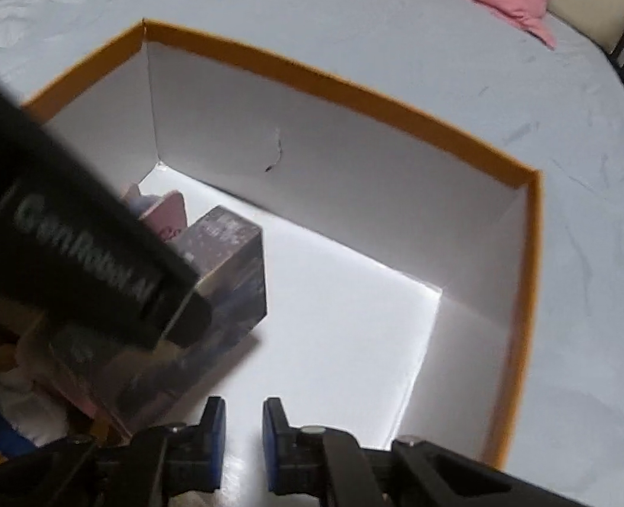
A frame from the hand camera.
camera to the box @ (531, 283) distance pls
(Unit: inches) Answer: 6.4
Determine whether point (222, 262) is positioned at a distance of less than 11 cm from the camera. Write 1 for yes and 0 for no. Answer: 0
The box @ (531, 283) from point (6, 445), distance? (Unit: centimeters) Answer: 22.6
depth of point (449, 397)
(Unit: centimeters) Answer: 19.2
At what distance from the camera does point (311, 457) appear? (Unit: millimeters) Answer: 93
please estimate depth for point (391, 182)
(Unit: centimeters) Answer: 23.6
